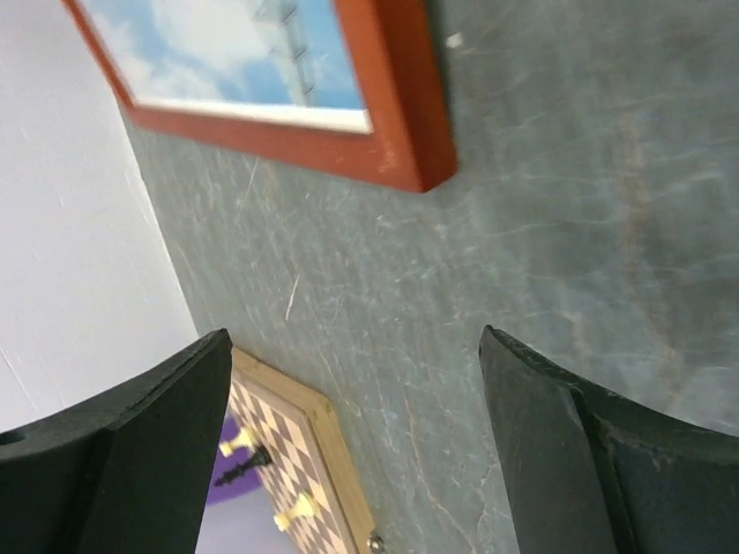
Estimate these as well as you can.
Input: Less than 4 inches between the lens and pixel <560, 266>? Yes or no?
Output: no
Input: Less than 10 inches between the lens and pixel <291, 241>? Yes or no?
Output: no
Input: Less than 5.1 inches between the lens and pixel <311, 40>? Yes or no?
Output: no
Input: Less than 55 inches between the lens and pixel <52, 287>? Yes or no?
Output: yes
